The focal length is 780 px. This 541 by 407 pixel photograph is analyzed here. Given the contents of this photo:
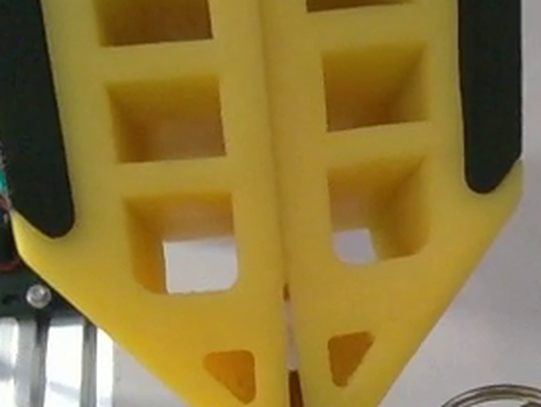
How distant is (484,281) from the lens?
0.486 metres

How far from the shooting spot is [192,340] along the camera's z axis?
0.254 feet

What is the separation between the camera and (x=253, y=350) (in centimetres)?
7.8

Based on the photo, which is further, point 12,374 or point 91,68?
point 12,374

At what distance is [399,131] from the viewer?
7.6cm

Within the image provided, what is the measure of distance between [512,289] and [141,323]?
0.441 metres

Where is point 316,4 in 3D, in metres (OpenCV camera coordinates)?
(0.005, -0.021, 0.081)

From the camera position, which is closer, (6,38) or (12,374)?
(6,38)

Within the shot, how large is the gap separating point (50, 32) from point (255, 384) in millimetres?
39

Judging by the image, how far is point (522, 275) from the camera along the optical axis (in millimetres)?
488

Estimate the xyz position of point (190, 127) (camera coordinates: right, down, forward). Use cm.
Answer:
(-0.8, -0.8, 8.3)

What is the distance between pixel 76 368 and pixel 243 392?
411mm

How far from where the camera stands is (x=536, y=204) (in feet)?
1.690

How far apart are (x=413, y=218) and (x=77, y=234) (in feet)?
0.113

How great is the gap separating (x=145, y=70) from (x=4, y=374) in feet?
1.424

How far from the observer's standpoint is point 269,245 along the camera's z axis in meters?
0.076

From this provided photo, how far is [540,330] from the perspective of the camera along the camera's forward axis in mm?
467

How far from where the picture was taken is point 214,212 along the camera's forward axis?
80mm

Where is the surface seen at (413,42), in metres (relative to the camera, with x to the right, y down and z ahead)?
(0.014, -0.016, 0.075)

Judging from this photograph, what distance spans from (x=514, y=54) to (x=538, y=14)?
1.900 feet
